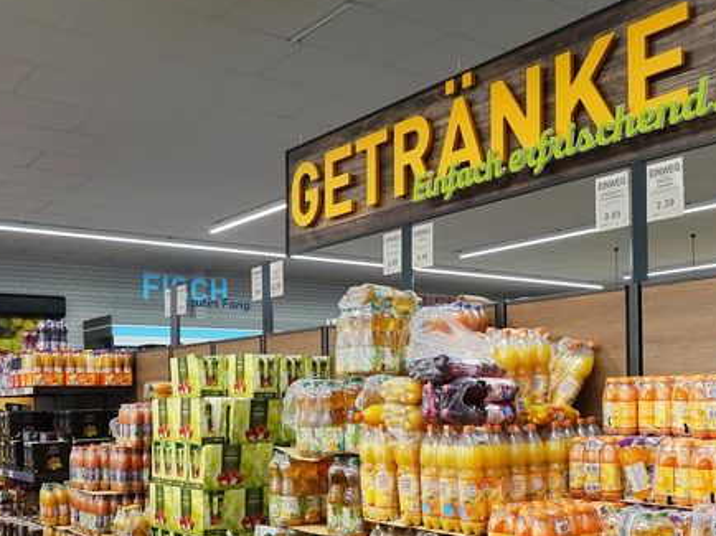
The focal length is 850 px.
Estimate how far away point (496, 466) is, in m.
3.283
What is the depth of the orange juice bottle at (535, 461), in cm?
338.3
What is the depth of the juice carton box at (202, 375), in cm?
539.5
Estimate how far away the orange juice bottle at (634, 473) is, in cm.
312.3
